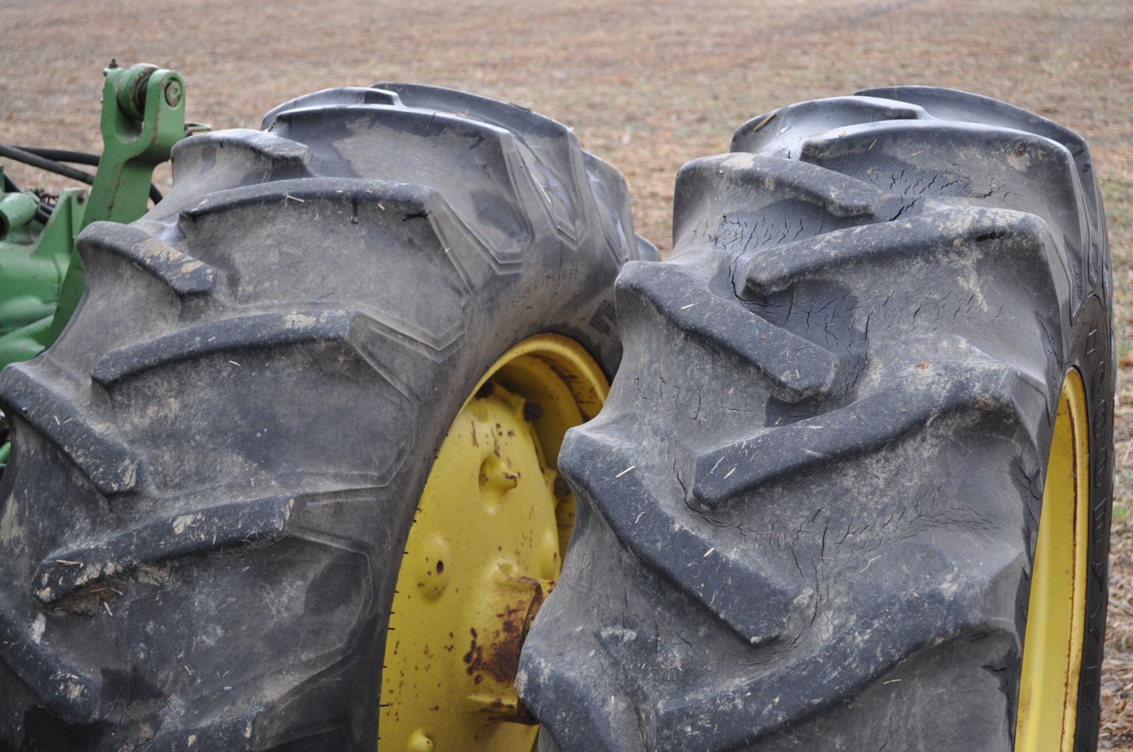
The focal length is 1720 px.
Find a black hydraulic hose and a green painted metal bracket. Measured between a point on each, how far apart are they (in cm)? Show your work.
Black hydraulic hose: at (64, 156), depth: about 227.2 cm
Green painted metal bracket: at (126, 156), depth: about 187.2 cm
Gap in the image plane: about 19.2 cm
Depth gap = 227.2 - 187.2 = 40.0 cm
Straight-line distance = sqrt(gap in the image plane^2 + depth gap^2) = sqrt(19.2^2 + 40.0^2) = 44.4 cm
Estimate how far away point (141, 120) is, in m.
1.901
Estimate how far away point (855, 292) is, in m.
1.351
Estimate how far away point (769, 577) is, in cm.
127.2
